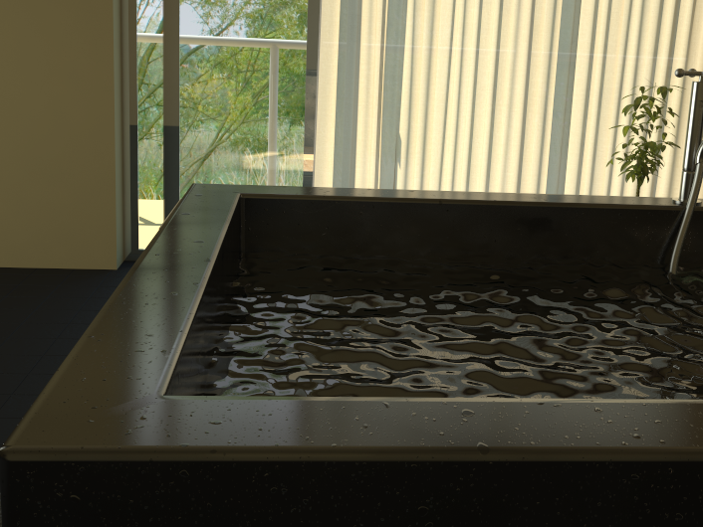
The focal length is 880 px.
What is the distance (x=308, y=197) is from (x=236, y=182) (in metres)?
2.43

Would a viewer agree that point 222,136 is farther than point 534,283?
Yes

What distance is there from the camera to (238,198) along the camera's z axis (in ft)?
4.92

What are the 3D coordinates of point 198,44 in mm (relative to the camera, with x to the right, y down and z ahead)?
(-656, -943, 3772)

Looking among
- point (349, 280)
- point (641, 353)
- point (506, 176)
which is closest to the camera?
point (641, 353)

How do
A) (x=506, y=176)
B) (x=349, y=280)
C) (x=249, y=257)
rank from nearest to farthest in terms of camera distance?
(x=349, y=280) → (x=249, y=257) → (x=506, y=176)

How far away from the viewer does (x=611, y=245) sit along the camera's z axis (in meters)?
1.60

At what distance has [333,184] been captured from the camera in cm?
376

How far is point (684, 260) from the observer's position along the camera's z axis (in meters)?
1.62

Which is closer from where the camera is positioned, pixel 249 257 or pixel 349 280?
pixel 349 280

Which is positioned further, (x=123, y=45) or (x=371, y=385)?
(x=123, y=45)

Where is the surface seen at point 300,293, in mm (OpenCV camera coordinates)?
(-78, 46, 1361)

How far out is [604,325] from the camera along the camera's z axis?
127 cm

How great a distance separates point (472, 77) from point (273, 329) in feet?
8.85

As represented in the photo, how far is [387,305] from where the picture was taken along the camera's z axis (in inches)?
52.1

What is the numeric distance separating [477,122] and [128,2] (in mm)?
1557

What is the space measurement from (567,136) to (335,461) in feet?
10.9

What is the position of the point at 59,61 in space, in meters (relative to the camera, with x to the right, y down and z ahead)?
(-1.19, -0.83, 3.60)

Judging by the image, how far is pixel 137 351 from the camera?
2.56 ft

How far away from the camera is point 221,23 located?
376 centimetres

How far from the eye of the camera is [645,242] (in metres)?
1.61

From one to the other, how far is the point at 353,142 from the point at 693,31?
1.52m

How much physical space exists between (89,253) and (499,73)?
190cm
